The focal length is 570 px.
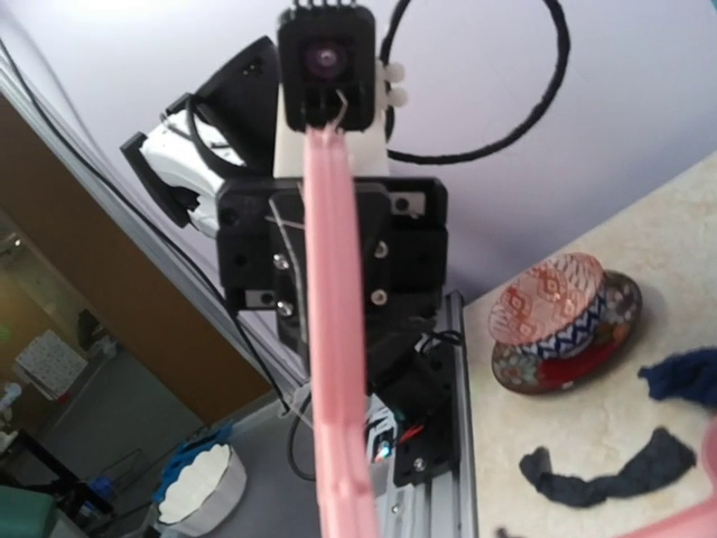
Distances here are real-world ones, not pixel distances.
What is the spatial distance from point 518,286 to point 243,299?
363 mm

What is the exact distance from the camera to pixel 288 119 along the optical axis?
215mm

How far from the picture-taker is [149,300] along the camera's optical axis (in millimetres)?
1754

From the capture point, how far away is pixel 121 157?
76.5cm

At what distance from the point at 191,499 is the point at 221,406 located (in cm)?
130.7

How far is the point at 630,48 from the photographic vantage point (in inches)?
23.64

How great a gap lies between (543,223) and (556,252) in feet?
0.184

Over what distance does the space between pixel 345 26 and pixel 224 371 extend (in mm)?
1802

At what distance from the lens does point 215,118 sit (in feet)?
0.982

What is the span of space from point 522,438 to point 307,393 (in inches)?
15.95

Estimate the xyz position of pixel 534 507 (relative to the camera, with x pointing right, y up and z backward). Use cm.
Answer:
(13.9, -18.1, -40.6)

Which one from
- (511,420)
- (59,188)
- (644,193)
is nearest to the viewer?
(511,420)

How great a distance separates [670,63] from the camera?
0.599 metres

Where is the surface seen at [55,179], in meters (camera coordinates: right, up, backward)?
(-0.888, 0.267, -1.579)

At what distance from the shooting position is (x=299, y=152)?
0.293m

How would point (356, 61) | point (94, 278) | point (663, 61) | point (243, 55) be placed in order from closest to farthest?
1. point (356, 61)
2. point (243, 55)
3. point (663, 61)
4. point (94, 278)

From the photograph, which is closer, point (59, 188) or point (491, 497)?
point (491, 497)

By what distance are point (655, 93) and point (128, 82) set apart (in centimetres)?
66.9

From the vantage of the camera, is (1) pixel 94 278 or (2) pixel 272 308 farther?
(1) pixel 94 278

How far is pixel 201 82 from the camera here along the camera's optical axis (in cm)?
69.7

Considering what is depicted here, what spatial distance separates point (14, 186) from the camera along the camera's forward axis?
5.283 feet

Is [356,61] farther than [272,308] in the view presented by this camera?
No

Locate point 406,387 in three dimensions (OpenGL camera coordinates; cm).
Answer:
(5.3, -11.7, -56.2)
